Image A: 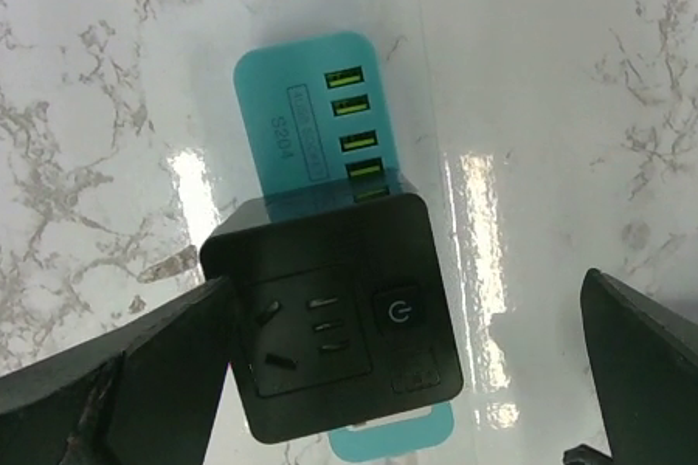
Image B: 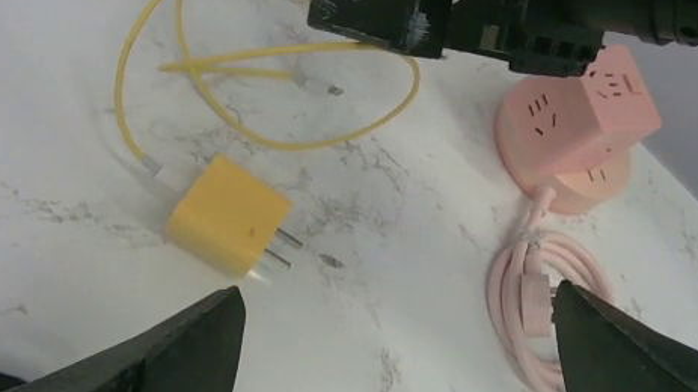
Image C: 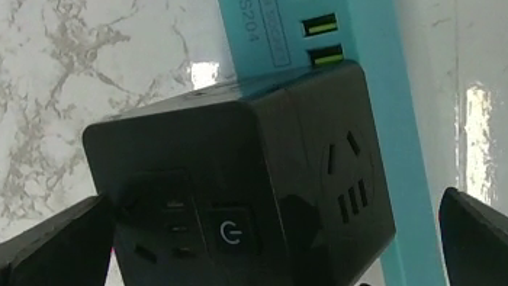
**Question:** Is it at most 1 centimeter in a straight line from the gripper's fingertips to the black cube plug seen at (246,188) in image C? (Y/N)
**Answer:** N

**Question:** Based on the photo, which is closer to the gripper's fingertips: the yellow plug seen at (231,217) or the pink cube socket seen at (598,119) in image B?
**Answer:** the yellow plug

